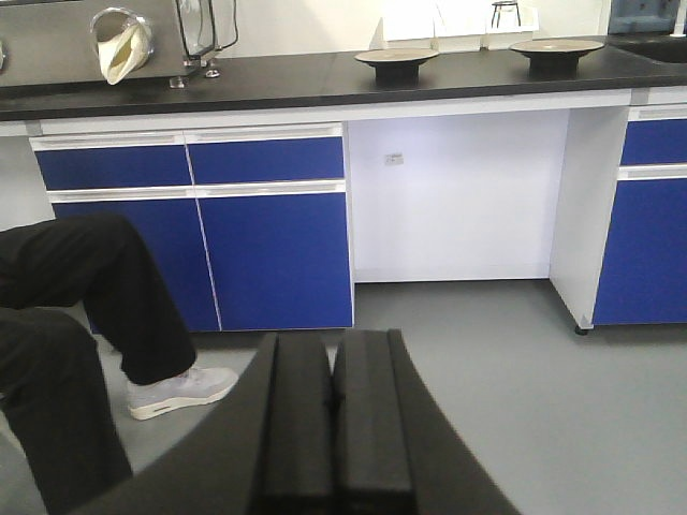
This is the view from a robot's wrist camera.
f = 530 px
Point (312, 55) has a depth from the camera of 1.9 metres.
Depth comparison of point (462, 120) and point (112, 308): the farther is point (462, 120).
Measured from the camera, the farther of point (104, 181) and point (507, 137) is point (507, 137).
In the real scene, point (108, 160) and point (112, 308) are separated by 0.4 metres, point to point.
In this image, the depth of point (108, 160) is roughly 1.4 metres.
